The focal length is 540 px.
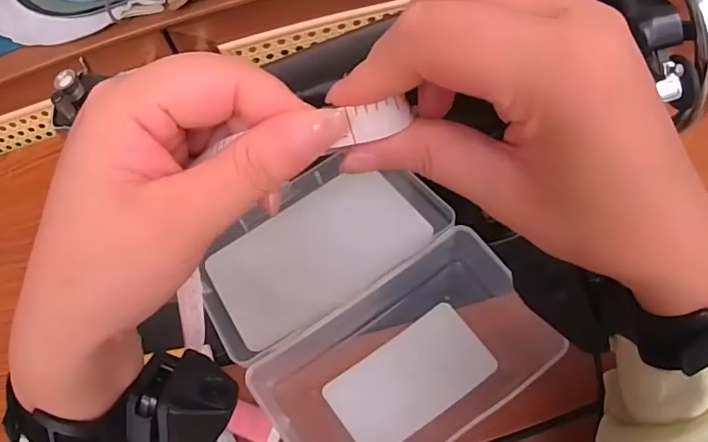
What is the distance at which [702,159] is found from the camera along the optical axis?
0.390 m

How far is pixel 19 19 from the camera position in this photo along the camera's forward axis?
0.401 meters

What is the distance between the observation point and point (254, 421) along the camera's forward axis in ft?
1.146

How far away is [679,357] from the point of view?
164 millimetres

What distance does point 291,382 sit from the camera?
357 mm

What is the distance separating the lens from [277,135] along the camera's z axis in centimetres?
16.1

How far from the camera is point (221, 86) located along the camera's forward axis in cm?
15.9
